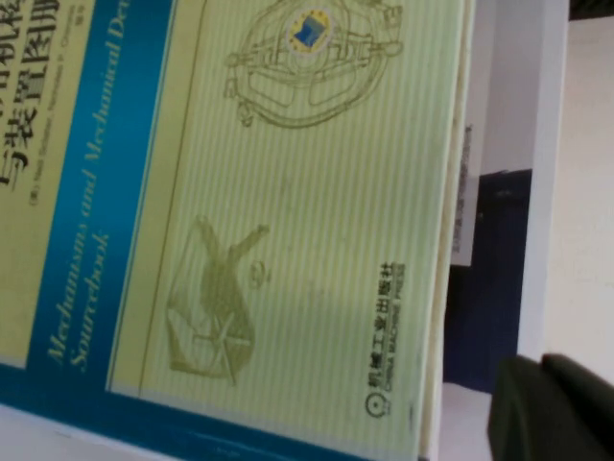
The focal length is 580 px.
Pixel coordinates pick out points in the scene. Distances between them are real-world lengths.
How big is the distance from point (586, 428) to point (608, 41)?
0.790 feet

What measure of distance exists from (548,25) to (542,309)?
117 millimetres

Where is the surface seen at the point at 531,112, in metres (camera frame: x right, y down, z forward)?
(0.092, -0.053, 0.239)

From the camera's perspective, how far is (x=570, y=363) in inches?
4.35

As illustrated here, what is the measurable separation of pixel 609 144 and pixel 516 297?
0.095m

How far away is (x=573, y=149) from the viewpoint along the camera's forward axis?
0.271 m

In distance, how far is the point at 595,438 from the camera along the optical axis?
85 millimetres

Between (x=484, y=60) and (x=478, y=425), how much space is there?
150 mm

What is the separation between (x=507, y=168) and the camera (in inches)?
9.37

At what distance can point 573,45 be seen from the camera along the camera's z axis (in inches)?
11.00

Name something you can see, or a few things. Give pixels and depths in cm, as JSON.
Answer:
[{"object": "dark navy book", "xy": [489, 289], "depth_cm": 23.0}]

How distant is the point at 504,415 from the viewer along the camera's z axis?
10.9 centimetres

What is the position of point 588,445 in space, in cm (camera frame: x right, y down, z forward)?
(4.0, 2.9, 8.3)

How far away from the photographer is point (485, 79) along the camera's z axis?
25.0cm

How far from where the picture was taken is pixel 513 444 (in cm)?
10.2
